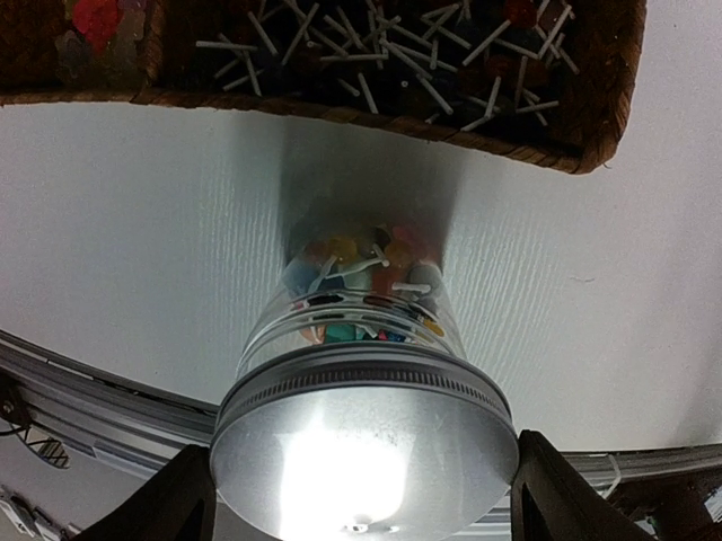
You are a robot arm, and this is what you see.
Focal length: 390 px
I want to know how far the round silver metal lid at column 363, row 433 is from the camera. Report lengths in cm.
8.1 centimetres
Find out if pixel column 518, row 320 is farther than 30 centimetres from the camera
no
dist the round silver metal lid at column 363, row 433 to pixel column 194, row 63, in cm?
13.8 centimetres
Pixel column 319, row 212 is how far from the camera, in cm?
19.8 centimetres
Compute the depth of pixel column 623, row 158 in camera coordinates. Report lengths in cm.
17.0 centimetres
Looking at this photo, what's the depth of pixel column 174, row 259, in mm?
216 millimetres
